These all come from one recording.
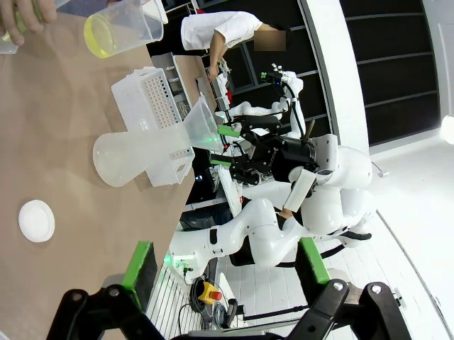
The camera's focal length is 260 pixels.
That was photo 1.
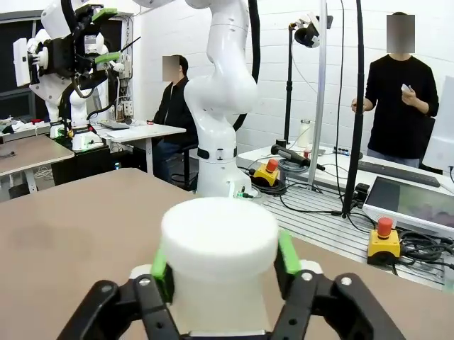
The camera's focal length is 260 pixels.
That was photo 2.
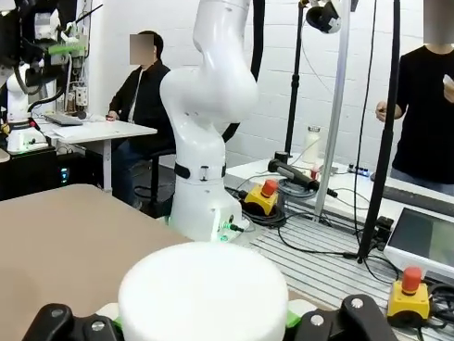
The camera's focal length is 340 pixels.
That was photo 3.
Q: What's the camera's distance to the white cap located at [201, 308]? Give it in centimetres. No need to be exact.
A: Looking through the camera, the white cap located at [201, 308] is about 10cm away.
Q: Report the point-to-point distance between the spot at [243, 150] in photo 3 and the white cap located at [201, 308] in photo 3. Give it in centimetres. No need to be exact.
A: The segment joining the spot at [243, 150] in photo 3 and the white cap located at [201, 308] in photo 3 has a length of 306cm.
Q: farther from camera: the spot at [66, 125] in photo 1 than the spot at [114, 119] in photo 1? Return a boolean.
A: false
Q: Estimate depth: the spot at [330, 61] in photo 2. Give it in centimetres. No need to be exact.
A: As far as I can tell, the spot at [330, 61] in photo 2 is 228cm from the camera.
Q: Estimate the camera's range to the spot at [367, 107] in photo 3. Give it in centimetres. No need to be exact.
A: Looking through the camera, the spot at [367, 107] in photo 3 is about 241cm away.
